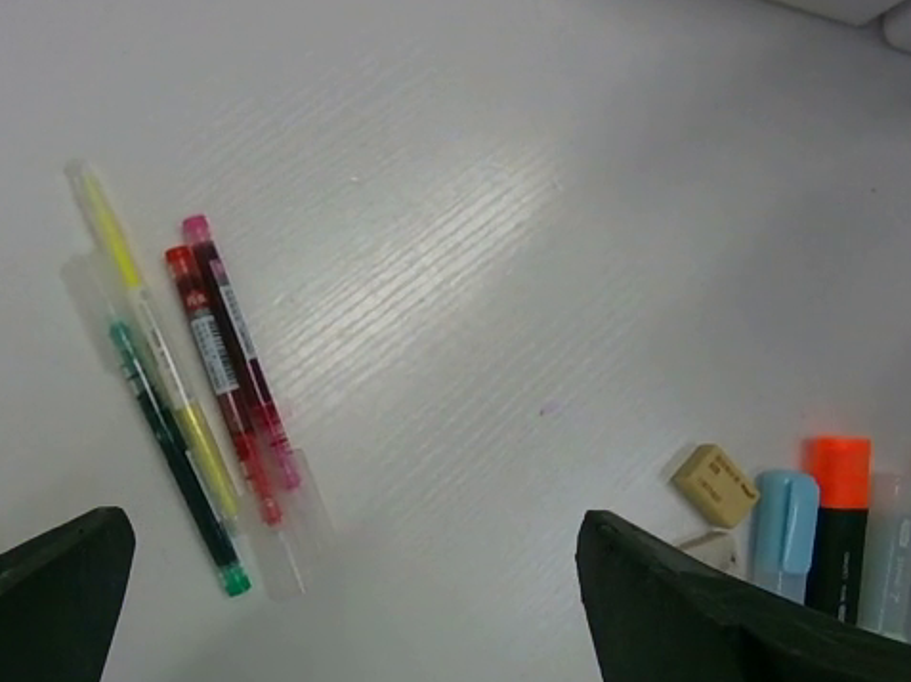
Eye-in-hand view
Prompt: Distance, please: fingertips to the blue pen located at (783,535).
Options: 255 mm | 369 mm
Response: 255 mm

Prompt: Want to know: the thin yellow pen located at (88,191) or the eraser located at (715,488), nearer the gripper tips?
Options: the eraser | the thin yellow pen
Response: the thin yellow pen

